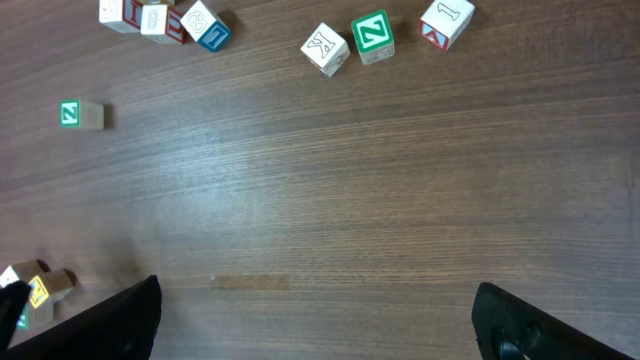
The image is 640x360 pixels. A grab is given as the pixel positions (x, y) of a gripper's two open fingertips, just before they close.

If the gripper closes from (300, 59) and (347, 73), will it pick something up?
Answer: Yes

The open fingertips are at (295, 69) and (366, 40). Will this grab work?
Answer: No

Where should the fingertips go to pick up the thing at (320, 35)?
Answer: [[318, 94], [339, 16]]

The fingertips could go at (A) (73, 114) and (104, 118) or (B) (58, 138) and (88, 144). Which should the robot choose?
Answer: A

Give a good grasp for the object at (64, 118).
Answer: [[71, 134], [107, 96]]

